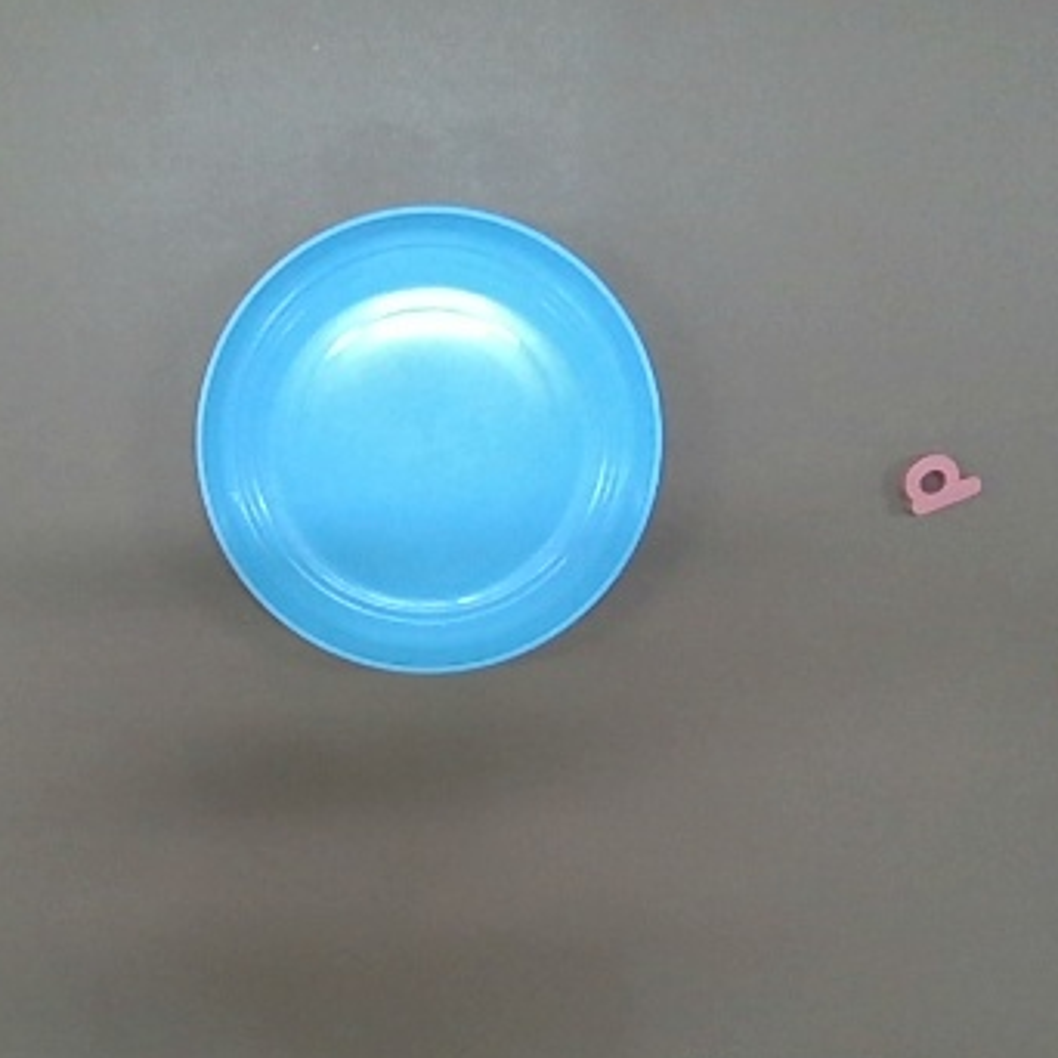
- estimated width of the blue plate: 19.6 cm
